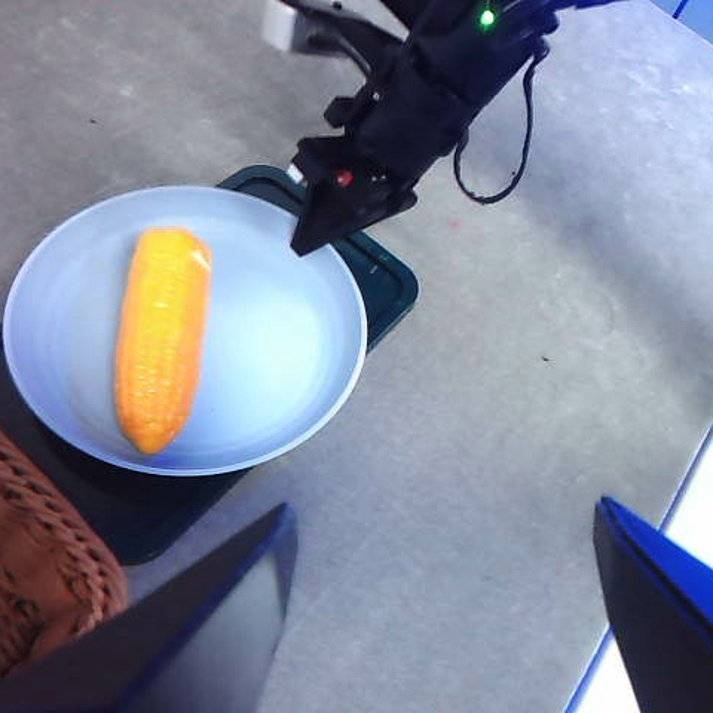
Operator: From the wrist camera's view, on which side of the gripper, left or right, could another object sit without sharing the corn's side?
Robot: right
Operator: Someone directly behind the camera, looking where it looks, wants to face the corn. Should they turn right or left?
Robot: left
